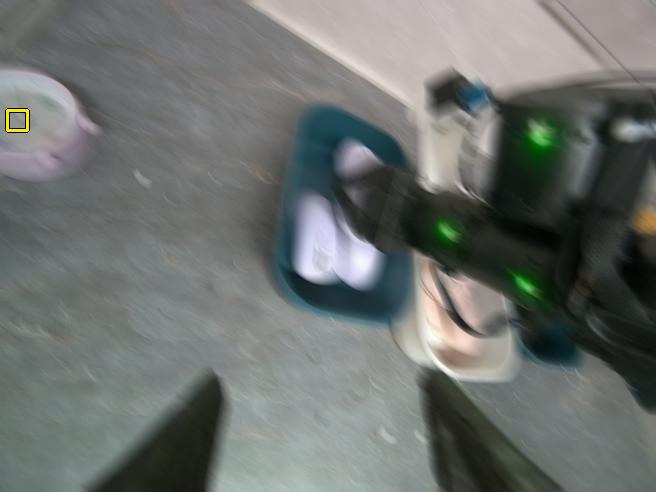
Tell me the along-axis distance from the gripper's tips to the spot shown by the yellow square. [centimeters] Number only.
19.8
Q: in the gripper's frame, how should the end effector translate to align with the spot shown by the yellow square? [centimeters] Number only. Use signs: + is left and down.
(27.3, -6.3)
